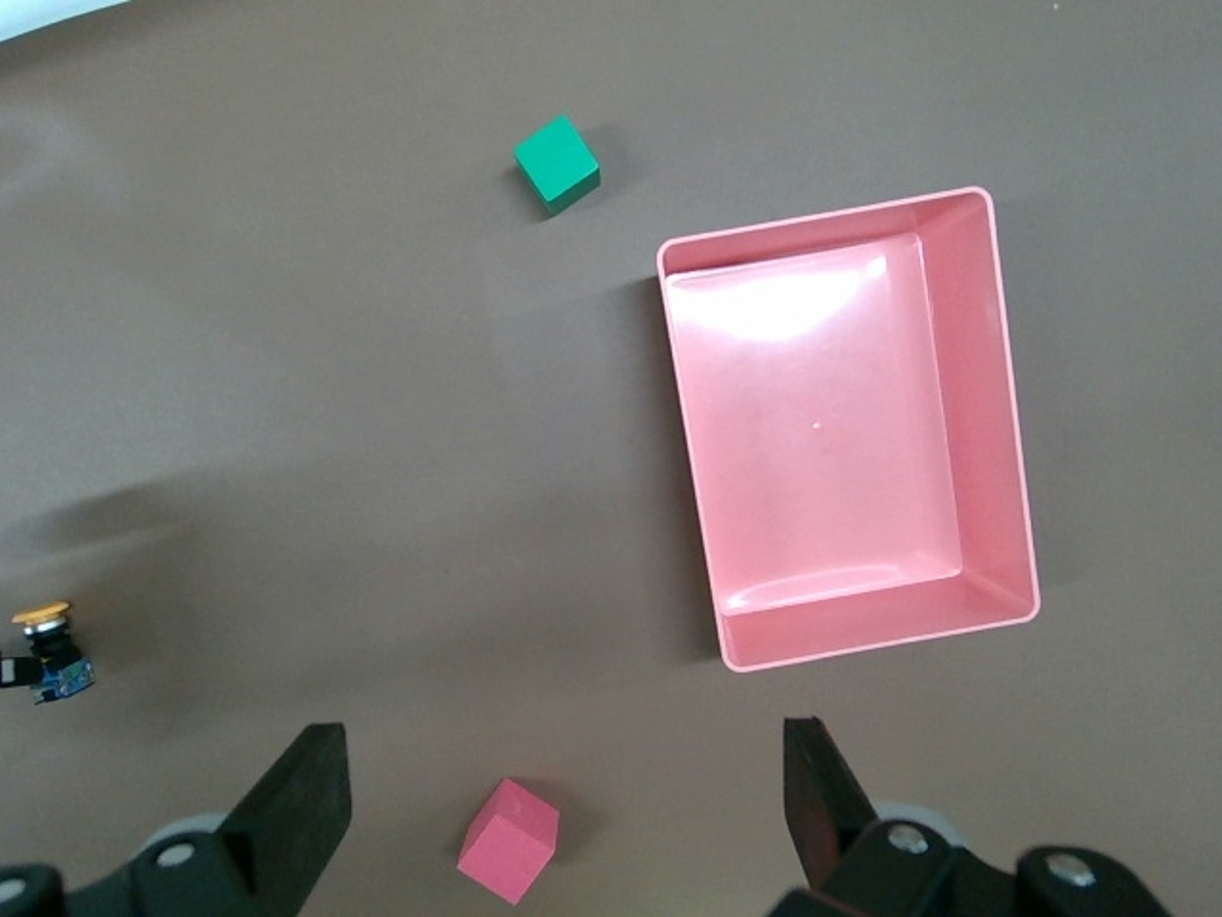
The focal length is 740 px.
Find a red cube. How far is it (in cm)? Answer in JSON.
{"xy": [508, 843], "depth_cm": 60.6}
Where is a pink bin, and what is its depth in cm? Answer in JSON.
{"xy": [848, 430], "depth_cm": 63.1}
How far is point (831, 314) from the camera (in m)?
0.619
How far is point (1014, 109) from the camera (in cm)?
60.0
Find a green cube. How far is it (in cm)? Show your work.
Position in the image: (556, 161)
Endpoints: (530, 184), (587, 145)
Apparent size = √((587 - 530)² + (184 - 145)²) = 69 px
Real size ≈ 5.2 cm
Depth = focal length · real size / apparent size = 740 · 5.2 / 69 = 55.8 cm
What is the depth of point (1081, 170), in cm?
60.7
